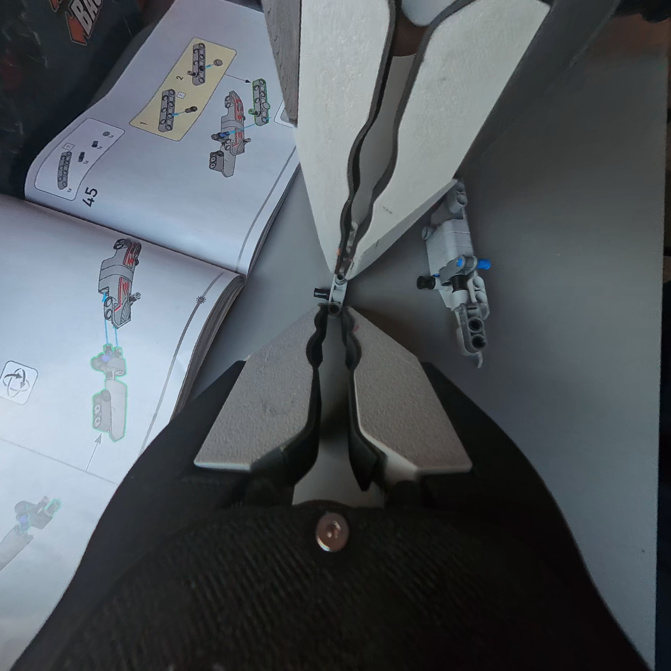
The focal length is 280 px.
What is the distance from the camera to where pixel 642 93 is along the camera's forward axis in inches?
8.57

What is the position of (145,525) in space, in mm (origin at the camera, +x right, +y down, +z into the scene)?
(-37, 37, 54)

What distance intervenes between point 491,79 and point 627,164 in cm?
20.9

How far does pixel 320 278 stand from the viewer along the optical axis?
0.525ft

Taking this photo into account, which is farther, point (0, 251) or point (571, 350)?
point (571, 350)

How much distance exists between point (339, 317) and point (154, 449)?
0.105 m

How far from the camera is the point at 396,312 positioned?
0.159 m

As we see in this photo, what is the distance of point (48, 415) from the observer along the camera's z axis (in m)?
0.122

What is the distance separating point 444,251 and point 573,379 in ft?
0.338

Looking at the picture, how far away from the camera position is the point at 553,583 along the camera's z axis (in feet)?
0.151

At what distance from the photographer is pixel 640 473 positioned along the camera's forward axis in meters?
0.148

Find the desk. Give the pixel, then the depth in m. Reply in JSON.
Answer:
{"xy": [562, 399], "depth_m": 0.155}

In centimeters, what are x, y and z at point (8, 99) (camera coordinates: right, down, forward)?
(-15.8, -11.4, 13.6)

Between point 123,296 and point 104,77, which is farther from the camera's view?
point 104,77

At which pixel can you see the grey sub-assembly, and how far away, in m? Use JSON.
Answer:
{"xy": [457, 276], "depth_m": 0.142}

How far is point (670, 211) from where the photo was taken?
28.7cm

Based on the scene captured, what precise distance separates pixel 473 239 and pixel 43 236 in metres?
0.226

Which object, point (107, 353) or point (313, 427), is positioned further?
point (107, 353)

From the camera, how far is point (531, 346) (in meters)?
0.161

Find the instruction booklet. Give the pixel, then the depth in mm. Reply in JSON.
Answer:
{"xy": [163, 188], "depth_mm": 157}
